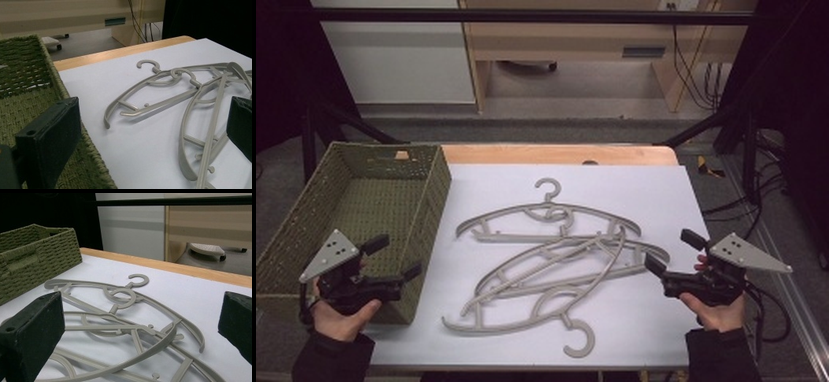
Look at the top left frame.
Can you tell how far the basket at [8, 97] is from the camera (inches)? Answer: 13.7
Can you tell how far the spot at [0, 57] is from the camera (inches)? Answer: 12.4
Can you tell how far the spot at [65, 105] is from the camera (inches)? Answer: 3.3
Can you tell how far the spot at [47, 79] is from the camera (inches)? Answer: 14.8
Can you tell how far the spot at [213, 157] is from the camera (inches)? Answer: 10.2
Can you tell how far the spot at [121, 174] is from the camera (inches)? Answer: 9.6
